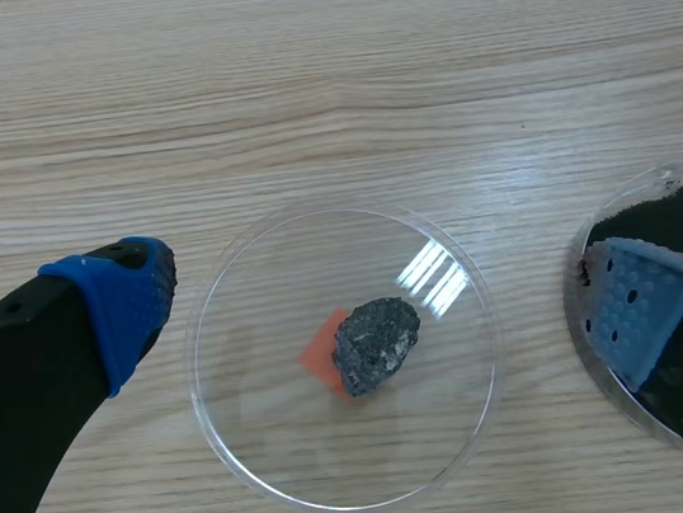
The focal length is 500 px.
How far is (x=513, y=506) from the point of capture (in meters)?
0.143

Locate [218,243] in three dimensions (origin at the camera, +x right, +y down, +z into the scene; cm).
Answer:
(-4.2, -0.5, 17.1)

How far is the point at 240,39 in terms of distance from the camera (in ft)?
0.653

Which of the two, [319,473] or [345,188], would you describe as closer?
[319,473]

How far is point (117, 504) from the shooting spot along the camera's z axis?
0.144 meters

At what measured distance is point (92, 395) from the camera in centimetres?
8.6

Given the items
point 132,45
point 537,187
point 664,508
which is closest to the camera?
point 664,508

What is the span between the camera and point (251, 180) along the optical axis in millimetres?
178

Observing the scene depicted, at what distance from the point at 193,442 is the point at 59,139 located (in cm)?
12.4

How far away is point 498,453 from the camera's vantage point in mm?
147

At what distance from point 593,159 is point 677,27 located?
72 millimetres

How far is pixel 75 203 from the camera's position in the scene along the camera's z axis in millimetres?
176

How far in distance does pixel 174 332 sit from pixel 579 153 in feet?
0.505

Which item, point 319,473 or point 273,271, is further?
point 273,271

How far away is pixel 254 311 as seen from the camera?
6.41 inches

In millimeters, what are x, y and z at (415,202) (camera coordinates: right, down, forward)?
(26, -19, 175)

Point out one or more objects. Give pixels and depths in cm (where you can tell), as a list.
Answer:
- dark mineral [377,343]: 14.1 cm
- clear petri dish [245,366]

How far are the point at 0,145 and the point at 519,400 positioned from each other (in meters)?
0.205
